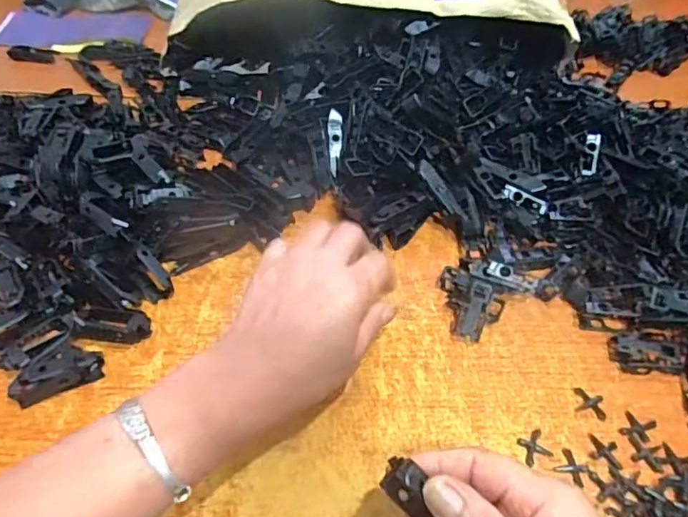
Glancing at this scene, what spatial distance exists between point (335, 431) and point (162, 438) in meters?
0.120

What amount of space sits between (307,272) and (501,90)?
0.351m

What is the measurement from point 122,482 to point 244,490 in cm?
9.1

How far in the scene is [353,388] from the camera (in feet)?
1.192

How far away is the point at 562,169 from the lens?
47.7 cm

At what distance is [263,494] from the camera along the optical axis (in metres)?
0.315

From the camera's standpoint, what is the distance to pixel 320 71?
579mm

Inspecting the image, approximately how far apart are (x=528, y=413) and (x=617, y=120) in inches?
11.11

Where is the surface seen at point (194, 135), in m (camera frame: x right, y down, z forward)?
(-0.156, -0.128, 0.558)

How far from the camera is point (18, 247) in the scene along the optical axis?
42.0cm

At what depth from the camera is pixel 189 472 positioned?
262mm

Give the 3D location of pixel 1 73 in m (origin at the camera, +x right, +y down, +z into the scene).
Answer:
(-0.426, -0.230, 0.657)

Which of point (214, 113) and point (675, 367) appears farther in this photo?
point (214, 113)

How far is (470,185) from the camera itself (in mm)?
466

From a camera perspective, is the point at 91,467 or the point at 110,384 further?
the point at 110,384

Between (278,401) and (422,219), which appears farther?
(422,219)

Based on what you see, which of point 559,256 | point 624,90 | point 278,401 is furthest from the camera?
point 624,90

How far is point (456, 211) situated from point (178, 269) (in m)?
0.234

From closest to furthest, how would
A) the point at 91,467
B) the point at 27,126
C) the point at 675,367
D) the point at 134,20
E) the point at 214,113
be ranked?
the point at 91,467 < the point at 675,367 < the point at 27,126 < the point at 214,113 < the point at 134,20

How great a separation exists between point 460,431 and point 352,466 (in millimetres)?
72

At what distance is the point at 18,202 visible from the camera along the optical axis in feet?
1.413

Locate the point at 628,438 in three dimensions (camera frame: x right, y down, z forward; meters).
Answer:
(0.175, 0.111, 0.340)

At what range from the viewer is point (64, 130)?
0.484 meters
